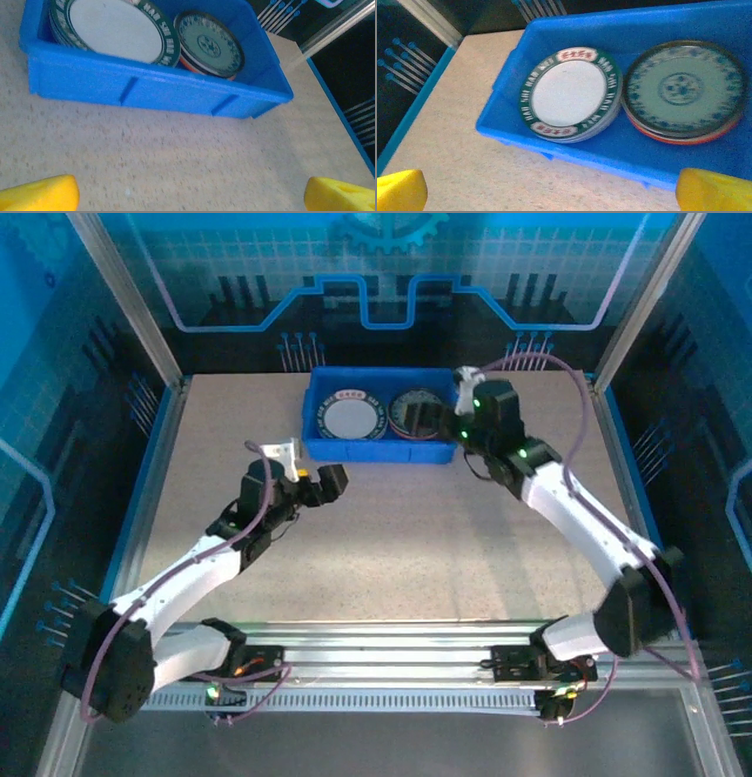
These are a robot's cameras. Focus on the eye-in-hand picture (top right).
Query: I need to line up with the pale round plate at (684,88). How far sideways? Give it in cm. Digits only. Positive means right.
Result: 18.7
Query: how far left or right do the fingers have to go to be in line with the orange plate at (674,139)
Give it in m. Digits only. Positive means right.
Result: 0.159
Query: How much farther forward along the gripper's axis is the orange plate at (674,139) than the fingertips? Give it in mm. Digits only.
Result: 188
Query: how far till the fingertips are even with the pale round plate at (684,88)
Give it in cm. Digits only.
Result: 24.2
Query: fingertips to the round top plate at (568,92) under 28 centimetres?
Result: No
